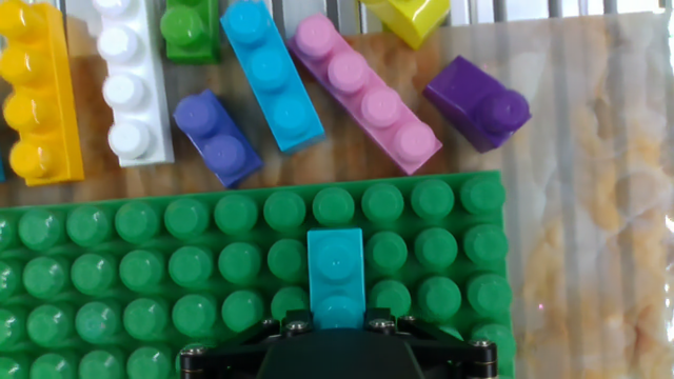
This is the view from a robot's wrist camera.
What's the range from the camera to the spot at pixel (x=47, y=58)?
I'd say 330 mm.

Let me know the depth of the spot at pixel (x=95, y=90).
It's roughly 349 mm from the lens.

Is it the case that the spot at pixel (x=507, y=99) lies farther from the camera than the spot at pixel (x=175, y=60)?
no

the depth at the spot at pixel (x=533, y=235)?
About 343 mm.

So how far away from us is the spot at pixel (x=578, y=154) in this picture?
344 mm or so.

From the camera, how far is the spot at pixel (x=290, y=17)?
349 mm.

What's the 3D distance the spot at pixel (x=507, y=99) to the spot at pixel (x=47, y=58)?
It's about 308 mm.

